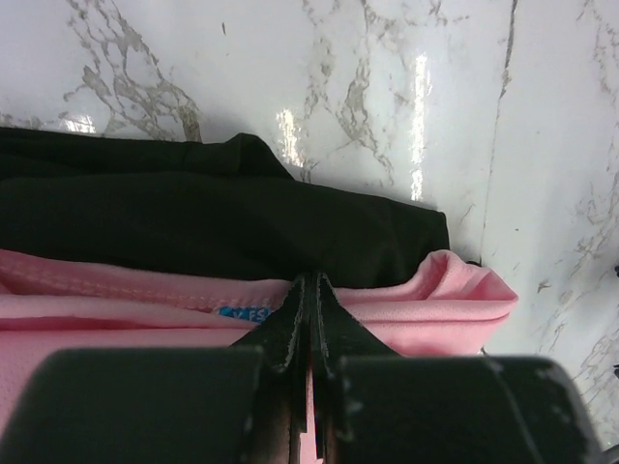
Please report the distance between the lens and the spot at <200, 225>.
0.128 m
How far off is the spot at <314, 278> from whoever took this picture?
0.132 m
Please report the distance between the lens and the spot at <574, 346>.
0.297 m
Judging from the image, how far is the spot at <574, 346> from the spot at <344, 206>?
0.265 m
